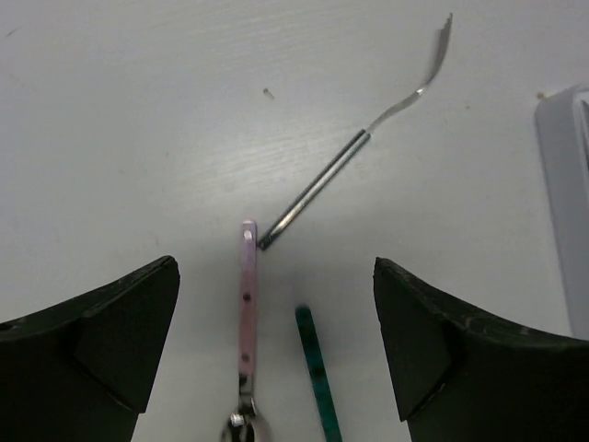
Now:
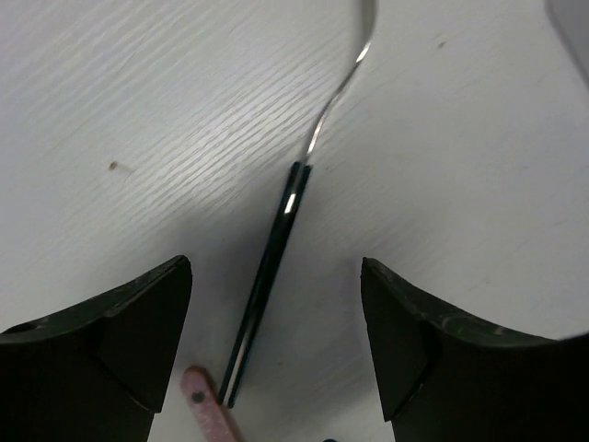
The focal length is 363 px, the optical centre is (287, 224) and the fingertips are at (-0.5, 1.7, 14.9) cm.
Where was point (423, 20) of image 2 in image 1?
[462, 89]
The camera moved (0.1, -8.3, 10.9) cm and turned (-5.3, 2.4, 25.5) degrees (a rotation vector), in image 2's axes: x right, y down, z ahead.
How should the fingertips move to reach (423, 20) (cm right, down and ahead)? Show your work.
Same point in image 1: (462, 89)
Lens distortion: small
With the camera's turn undone = (462, 89) rotated by (5.3, -2.4, -25.5) degrees = (368, -9)
Disparity in x = 368 - 423 = -55 px
Pixels from centre = 368 - 287 = 81 px
Depth = (focal length × move right - pixels from centre × move ahead) / disparity = (363 × 0.1 - 81 × 10.9) / (-55) = (36.3 - 882.9) / (-55) = -846.6 / (-55) = 15.4 cm
Right of the camera ≈ 5.9 cm
Down from the camera ≈ -8.8 cm
From the fingertips = (right, down, depth) - fingertips = (5.9, -8.8, 15.4) - (-0.5, 1.7, 14.9) = (6.4, -10.5, 0.5) cm
Between the fingers? no
